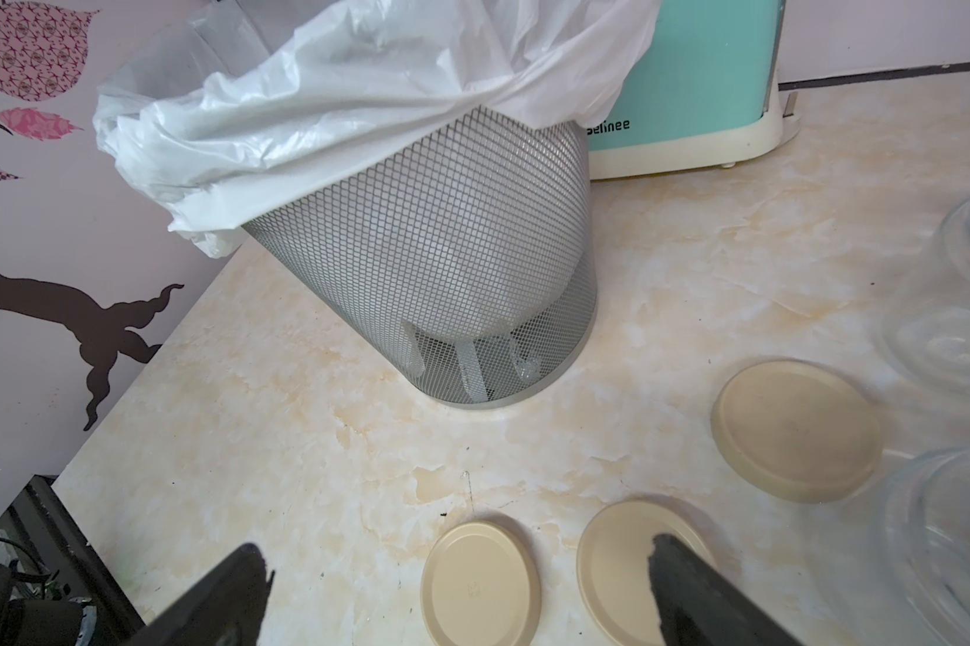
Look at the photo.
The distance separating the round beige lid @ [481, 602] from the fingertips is 22 centimeters.
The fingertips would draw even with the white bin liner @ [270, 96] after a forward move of 8 centimeters.
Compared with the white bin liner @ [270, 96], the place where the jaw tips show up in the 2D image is lower.
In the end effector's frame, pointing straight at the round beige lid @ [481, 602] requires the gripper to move down.
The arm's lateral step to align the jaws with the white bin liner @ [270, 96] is 6 centimeters left.
